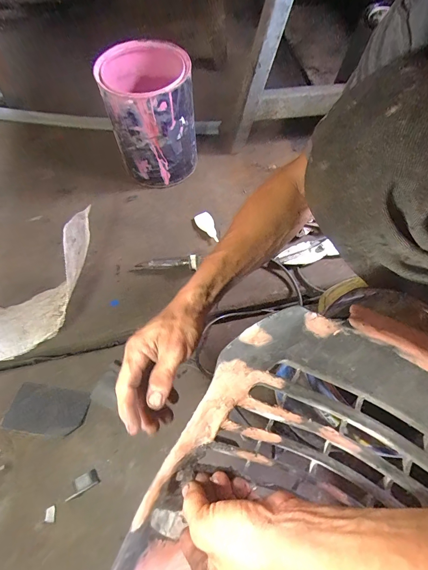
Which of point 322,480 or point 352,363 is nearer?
point 352,363

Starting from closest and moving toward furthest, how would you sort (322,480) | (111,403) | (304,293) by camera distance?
(322,480), (111,403), (304,293)

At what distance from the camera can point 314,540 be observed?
20.8 cm

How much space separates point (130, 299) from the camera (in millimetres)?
571

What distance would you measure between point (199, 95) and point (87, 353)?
665mm

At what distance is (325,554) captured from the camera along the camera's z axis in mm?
201

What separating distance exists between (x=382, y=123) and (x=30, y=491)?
1.929 ft

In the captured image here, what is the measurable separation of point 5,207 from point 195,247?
39.0cm

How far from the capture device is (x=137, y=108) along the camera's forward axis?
0.515 meters

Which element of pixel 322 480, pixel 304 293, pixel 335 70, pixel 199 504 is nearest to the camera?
pixel 199 504

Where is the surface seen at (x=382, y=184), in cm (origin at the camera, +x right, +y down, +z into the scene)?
(10.2, -6.1, 19.1)

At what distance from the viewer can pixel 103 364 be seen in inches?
20.49

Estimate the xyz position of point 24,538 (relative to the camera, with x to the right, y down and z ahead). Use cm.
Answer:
(-25.5, 34.2, 42.3)

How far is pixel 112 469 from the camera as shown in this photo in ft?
1.507

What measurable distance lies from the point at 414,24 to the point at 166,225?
0.490 meters

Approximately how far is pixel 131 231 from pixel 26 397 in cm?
34.3

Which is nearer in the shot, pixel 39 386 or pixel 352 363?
pixel 352 363

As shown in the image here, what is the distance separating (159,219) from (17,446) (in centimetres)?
45.3

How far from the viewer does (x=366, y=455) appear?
27.9 cm

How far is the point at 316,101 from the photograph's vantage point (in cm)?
65.7

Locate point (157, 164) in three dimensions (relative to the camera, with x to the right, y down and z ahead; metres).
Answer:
(-0.113, -0.242, 0.631)

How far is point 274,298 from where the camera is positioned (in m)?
0.578
